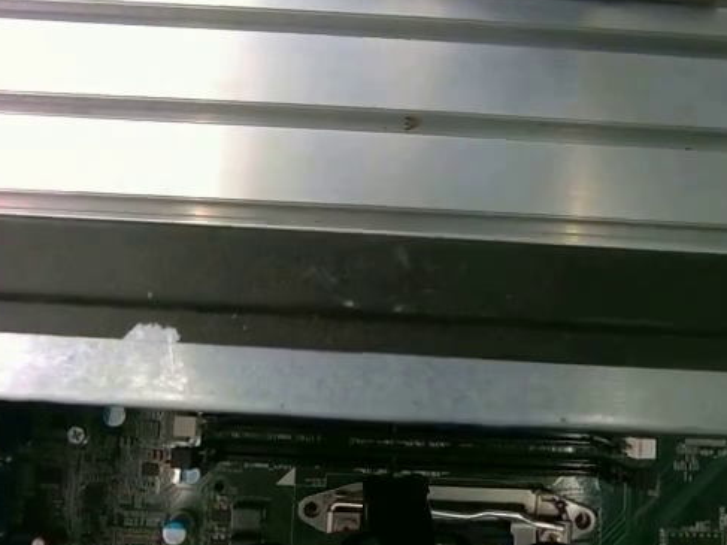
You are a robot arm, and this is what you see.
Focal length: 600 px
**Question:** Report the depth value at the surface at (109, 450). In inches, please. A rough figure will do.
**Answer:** 8 in

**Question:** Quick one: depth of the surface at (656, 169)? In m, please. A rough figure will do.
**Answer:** 0.24 m

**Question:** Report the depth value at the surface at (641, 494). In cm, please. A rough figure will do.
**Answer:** 21 cm

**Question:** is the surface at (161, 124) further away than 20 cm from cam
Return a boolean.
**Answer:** true

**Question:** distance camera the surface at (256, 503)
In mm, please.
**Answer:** 201 mm

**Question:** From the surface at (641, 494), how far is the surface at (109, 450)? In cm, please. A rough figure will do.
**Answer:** 19 cm

